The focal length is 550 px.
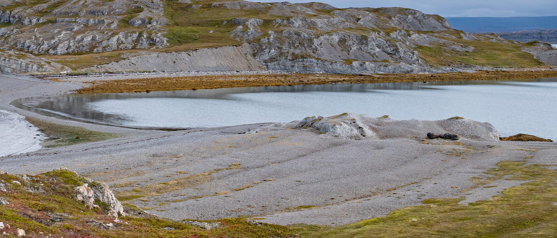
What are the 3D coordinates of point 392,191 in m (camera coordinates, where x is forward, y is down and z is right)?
(47.46, 5.78, 8.91)

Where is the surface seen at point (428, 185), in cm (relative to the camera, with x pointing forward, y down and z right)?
(4970, 553, 1219)

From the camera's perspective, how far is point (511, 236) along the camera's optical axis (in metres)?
33.5

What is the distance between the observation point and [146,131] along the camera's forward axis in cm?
7164

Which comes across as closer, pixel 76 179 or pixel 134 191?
pixel 76 179

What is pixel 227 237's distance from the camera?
1132 inches

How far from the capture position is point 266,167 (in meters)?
53.8

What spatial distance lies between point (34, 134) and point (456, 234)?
52025mm

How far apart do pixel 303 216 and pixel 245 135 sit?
31895mm

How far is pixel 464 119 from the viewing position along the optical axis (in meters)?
85.0

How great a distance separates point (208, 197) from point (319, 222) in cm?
953

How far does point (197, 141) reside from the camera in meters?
63.4

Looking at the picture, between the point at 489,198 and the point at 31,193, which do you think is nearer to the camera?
the point at 31,193

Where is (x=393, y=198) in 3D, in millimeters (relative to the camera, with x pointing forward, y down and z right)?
(44328, 5941, 8345)

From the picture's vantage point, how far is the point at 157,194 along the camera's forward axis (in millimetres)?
41247

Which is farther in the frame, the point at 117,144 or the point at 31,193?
the point at 117,144

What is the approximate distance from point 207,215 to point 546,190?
91.3ft

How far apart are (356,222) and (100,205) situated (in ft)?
52.3

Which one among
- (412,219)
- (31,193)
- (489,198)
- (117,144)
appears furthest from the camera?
(117,144)

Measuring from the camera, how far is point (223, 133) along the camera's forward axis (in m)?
71.4

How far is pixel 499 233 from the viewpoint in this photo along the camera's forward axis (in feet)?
113

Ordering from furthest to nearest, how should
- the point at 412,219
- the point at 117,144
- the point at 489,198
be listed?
the point at 117,144, the point at 489,198, the point at 412,219

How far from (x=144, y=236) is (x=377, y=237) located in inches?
510
